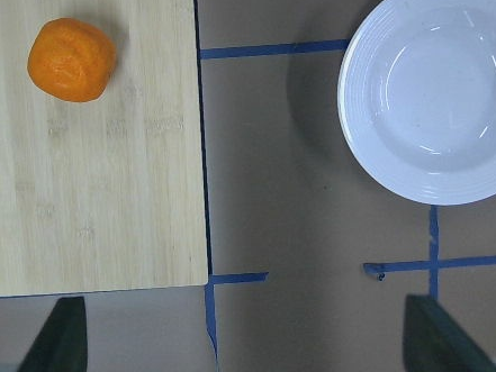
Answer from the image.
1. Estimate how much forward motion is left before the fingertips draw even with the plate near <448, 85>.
Around 373 mm.
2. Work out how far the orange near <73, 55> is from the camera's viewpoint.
Around 440 mm.
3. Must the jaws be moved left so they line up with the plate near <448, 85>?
No.
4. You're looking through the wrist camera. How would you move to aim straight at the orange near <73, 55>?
121 mm to the left, 82 mm up.
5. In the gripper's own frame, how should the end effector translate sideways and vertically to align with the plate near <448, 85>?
234 mm to the right, 52 mm up.
